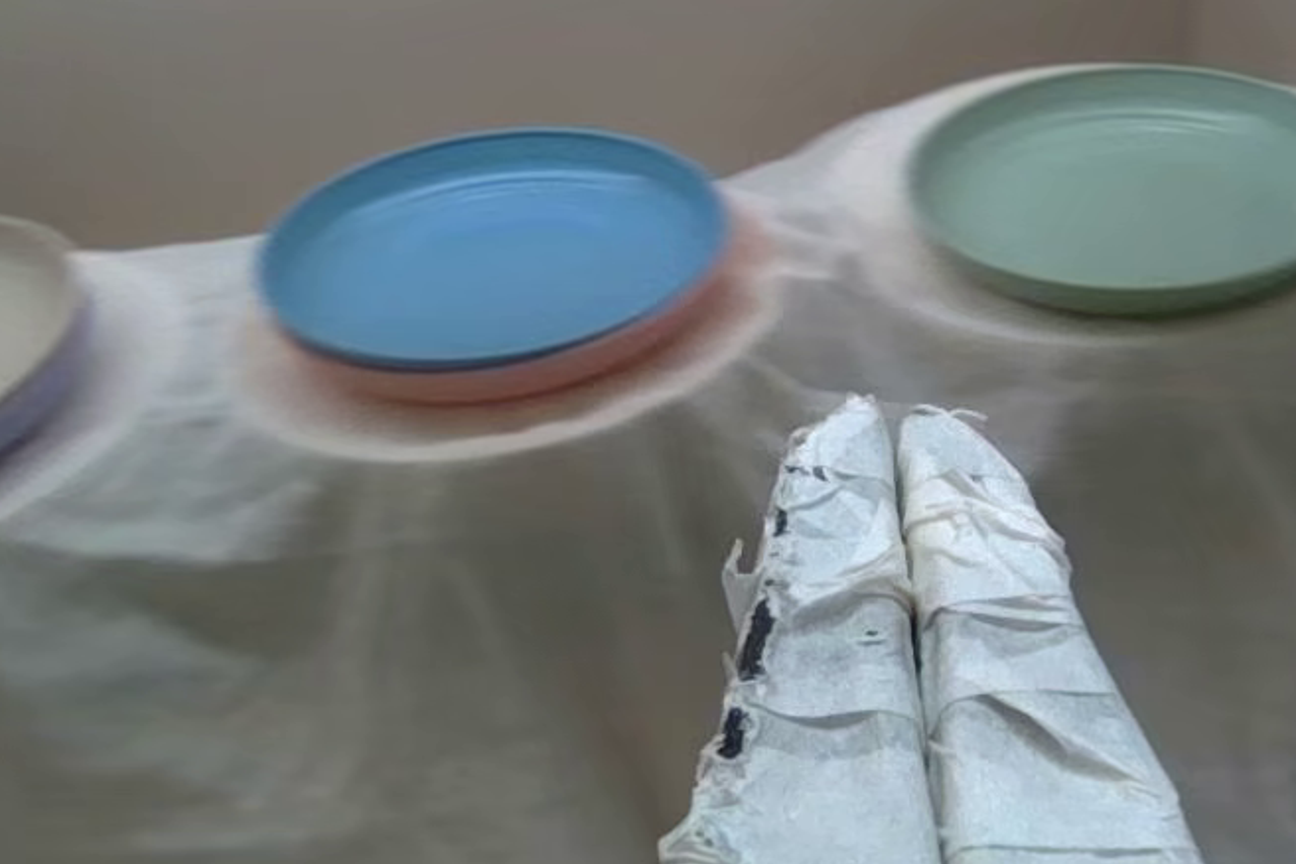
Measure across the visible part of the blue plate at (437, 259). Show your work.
Actual span ≈ 19.3 cm
Edges: (262, 295), (721, 203)
Apparent span = √((721 - 262)² + (295 - 203)²) = 468 px
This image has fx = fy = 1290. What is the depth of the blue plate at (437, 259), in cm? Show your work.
Distance from the camera = focal length · actual span / apparent span = 1290 · 19.3 / 468 = 53.2 cm
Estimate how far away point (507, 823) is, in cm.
47.5
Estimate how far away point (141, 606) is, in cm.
44.3
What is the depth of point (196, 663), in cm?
44.5
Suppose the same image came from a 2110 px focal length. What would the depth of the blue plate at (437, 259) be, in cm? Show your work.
Distance from the camera = focal length · actual span / apparent span = 2110 · 19.3 / 468 = 87.0 cm
